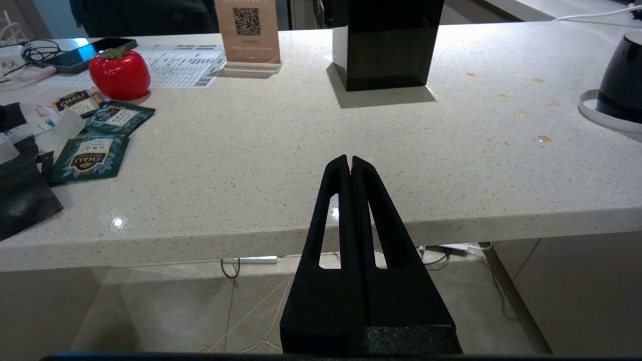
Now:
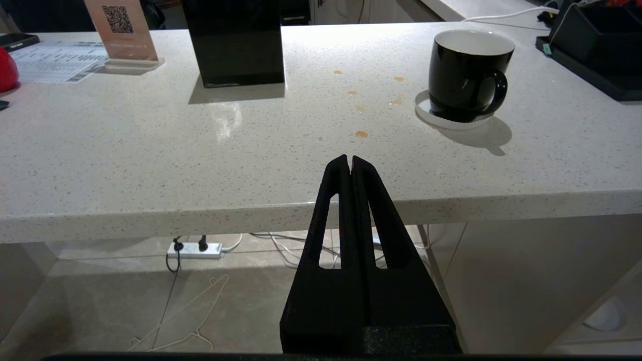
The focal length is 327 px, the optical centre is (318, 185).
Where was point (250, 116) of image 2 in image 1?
[416, 121]
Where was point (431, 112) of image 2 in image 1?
[608, 114]
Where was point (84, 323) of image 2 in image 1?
[148, 332]
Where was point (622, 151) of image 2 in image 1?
out of view
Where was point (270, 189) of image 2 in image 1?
[496, 197]
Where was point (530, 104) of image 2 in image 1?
out of view
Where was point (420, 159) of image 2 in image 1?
[625, 163]
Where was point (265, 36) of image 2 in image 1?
[419, 35]
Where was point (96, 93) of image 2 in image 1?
[234, 97]
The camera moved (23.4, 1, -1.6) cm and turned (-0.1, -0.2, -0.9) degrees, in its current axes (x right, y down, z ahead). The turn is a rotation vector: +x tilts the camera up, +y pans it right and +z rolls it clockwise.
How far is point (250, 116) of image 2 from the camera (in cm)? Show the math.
Same point in image 1: (416, 121)
Lens distortion: small
With the camera's turn undone = (416, 121) rotated by (0.1, 0.2, 0.9) degrees = (418, 122)
Parallax in x = 418 - 250 = 168 px
Pixels from centre = 418 - 318 = 100 px
Depth = (focal length × move right - pixels from centre × move ahead) / parallax = (327 × 23.4 - 100 × (-1.6)) / 168 = (7651.8 - (-160)) / 168 = 7811.8 / 168 = 46.5 cm
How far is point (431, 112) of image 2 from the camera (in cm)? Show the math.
Same point in image 1: (608, 114)
Lens distortion: too large to triangulate
Depth ≈ 44.4 cm
